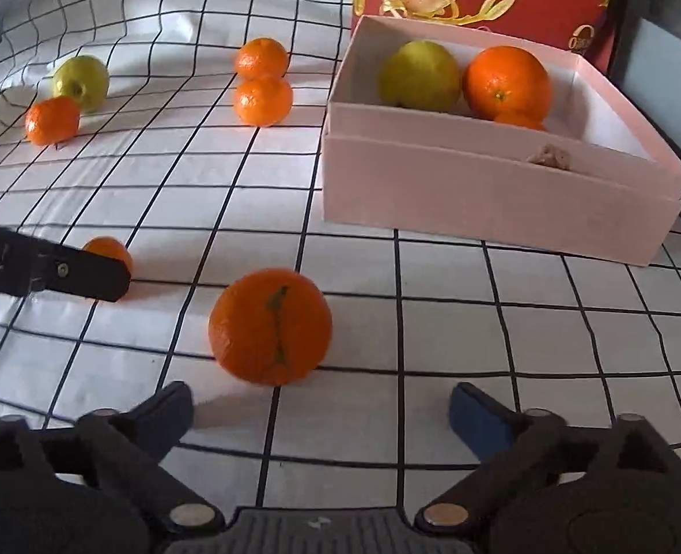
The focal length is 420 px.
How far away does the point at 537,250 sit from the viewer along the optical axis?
21.8cm

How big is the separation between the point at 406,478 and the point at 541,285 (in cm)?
12.1

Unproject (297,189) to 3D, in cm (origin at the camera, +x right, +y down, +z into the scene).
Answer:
(-2.5, -5.1, 24.4)

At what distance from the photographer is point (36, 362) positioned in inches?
6.15

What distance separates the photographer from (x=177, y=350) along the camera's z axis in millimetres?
167

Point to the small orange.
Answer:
[107, 251]

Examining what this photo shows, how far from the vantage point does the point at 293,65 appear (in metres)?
0.391

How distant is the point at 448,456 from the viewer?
0.464 ft

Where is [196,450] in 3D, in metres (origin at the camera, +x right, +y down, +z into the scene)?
(-0.051, 0.062, 0.139)

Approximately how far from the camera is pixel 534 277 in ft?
0.668

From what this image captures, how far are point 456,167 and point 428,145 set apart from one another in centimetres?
1.7

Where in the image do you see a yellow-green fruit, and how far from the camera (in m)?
[418,75], 0.270 m

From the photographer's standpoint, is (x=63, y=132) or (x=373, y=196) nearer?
(x=373, y=196)

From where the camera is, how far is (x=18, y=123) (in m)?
0.332

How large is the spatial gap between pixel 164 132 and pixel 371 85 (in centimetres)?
16.0

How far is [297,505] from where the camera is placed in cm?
12.7

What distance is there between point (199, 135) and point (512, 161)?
217 millimetres

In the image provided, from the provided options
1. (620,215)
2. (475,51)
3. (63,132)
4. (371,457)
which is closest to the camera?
(371,457)

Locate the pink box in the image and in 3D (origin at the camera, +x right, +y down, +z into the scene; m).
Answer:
(487, 199), at (0.072, -0.038, 0.199)

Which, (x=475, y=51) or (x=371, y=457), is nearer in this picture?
(x=371, y=457)

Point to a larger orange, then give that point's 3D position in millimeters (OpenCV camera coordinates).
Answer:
(270,326), at (-22, 16, 136)
